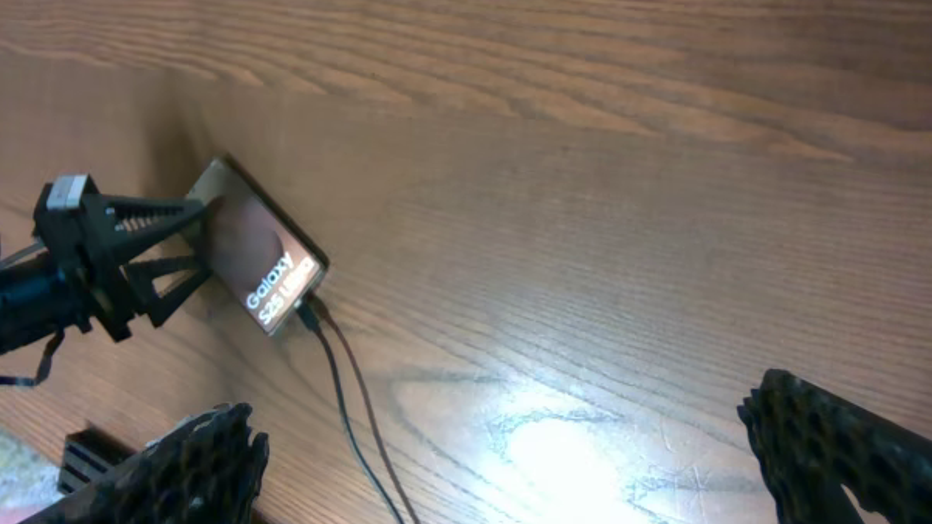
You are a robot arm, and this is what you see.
- Relative to where the hand is now, is the phone left or right?
- Left, no doubt.
- how much further forward from the fingertips to the phone
- Around 12.4 inches to go.
